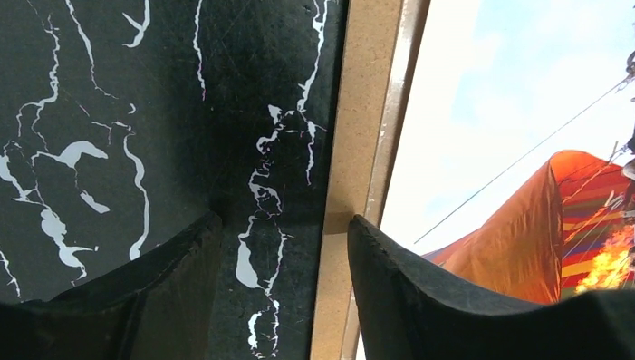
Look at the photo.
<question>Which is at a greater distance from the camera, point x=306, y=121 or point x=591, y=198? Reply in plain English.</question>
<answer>For point x=306, y=121 versus point x=591, y=198, the deeper object is point x=591, y=198.</answer>
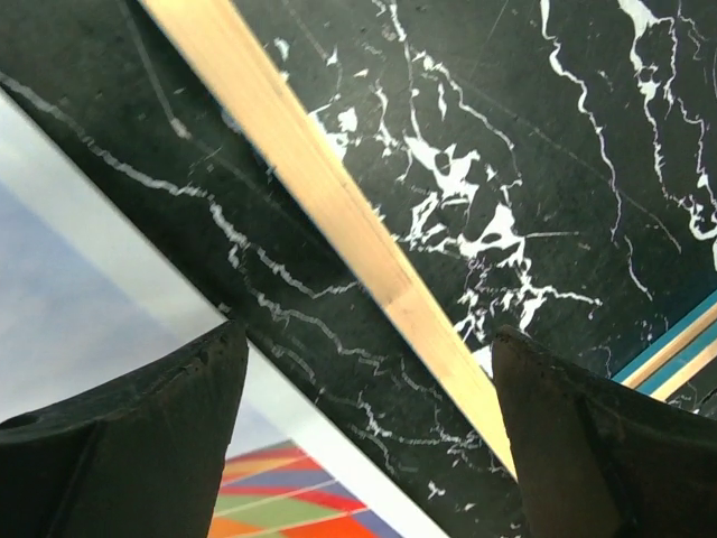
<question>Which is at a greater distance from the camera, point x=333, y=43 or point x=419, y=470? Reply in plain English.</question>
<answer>For point x=333, y=43 versus point x=419, y=470, the deeper object is point x=419, y=470.</answer>
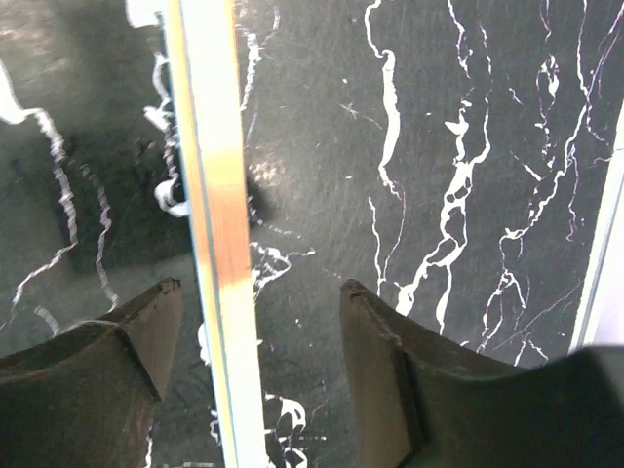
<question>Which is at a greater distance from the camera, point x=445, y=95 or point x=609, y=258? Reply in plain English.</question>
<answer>For point x=445, y=95 versus point x=609, y=258, the deeper object is point x=609, y=258.</answer>
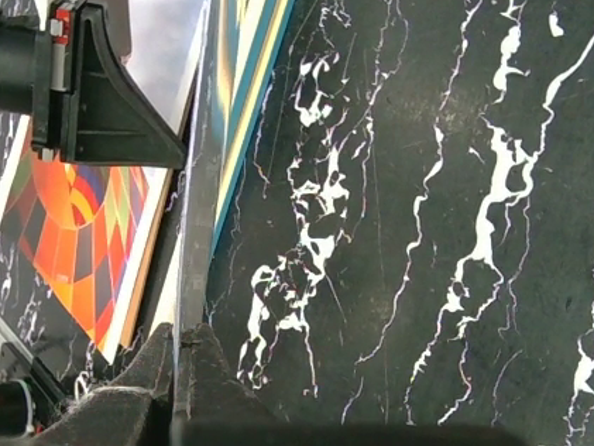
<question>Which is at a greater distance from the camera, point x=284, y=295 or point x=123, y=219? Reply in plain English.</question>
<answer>For point x=284, y=295 versus point x=123, y=219, the deeper object is point x=123, y=219.</answer>
